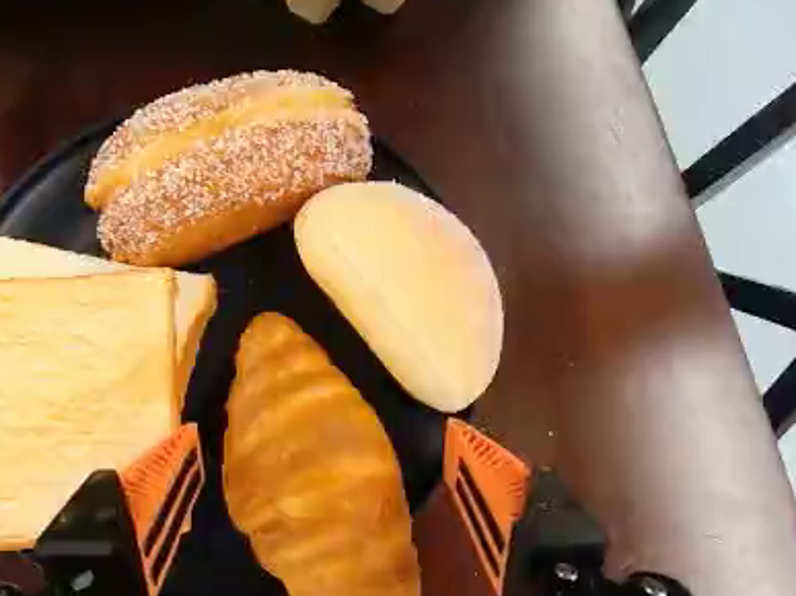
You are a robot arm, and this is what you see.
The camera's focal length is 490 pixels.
Which of the golden-brown croissant at 319,490 or the sugared roll at 231,163 is the shorter distance from the camera?
=> The golden-brown croissant.
Whats the length of the pale bun at 406,290
In centimeters, please. No need to be exact.
=> Approx. 10 cm.
How far is the sugared roll at 231,163 located from the golden-brown croissant at 319,490? In centimeters, please. No need to be exact.
=> Approx. 14 cm.
Please tell me the depth of the black plate at 235,592 as seen from the camera. In centimeters, please. No need to be exact.
=> Approx. 21 cm.
Find the true width of the pale bun at 406,290. In centimeters, please. No need to be exact.
=> Approx. 6 cm.
